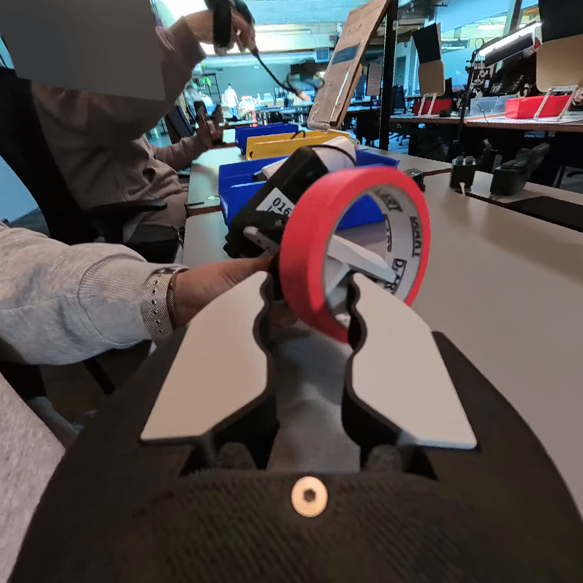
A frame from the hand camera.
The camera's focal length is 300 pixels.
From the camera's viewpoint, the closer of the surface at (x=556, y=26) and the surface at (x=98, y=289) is the surface at (x=98, y=289).
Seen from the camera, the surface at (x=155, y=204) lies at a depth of 91cm.
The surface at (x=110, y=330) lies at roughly 27cm from the camera.
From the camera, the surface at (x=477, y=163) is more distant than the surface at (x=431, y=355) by 54cm.
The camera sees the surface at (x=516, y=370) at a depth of 23cm.
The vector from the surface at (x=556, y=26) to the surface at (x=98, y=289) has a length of 224cm.
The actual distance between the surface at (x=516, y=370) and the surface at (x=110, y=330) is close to 35cm.
